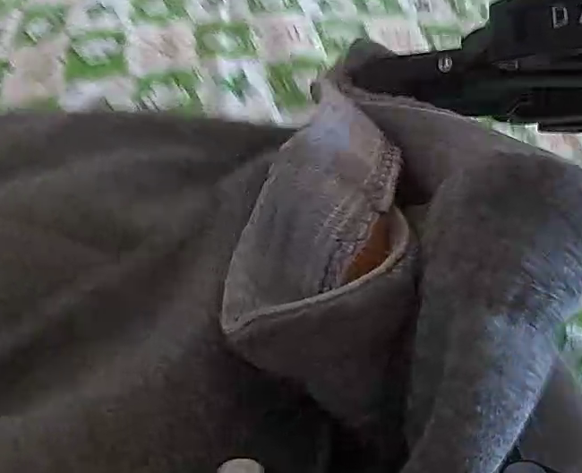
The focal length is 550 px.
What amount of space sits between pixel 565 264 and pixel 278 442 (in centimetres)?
5.5

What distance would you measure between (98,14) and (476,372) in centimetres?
32.8

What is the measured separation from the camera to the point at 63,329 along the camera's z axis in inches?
5.86

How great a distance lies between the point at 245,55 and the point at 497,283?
25.5 cm

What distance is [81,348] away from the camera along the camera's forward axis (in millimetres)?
146

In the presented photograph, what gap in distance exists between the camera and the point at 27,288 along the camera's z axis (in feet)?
0.516

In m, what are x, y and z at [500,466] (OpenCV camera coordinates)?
(0.030, 0.035, 0.073)

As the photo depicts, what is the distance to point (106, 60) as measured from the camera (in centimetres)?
28.8

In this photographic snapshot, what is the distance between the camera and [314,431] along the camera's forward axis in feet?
0.285

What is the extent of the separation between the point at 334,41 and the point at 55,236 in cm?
21.8

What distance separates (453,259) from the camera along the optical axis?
8.3 centimetres

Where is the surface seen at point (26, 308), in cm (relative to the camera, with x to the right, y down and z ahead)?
(-8.3, 2.2, 15.3)

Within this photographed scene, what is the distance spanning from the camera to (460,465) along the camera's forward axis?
0.071 m

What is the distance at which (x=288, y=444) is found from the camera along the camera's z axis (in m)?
0.085

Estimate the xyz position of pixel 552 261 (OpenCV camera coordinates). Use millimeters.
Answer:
(40, 4, 78)

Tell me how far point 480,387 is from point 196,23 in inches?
11.78

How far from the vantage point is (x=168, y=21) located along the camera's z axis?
0.315 metres

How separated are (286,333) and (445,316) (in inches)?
1.07
